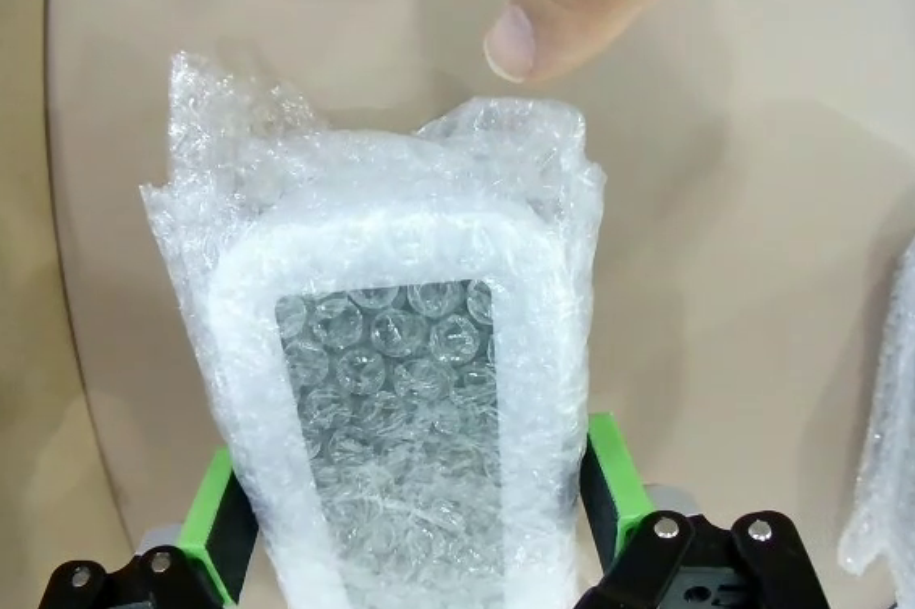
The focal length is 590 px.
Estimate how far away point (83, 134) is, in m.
0.154
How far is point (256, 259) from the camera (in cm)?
9.8
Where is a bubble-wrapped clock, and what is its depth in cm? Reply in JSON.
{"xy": [385, 289], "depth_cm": 10.0}
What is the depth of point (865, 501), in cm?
17.7
